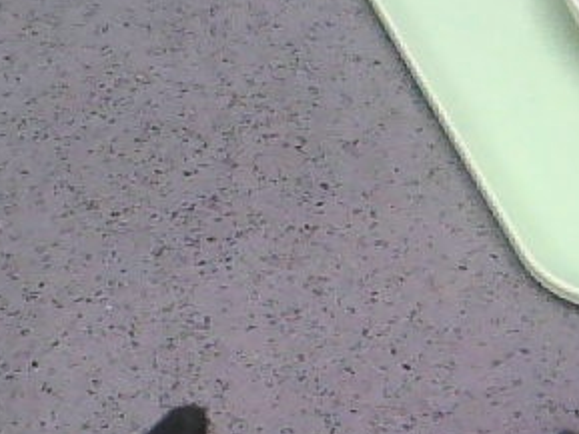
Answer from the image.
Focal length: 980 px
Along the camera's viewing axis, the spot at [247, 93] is 41 cm out.
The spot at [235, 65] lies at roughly 42 cm from the camera.
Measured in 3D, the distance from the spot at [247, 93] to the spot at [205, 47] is 3 cm.
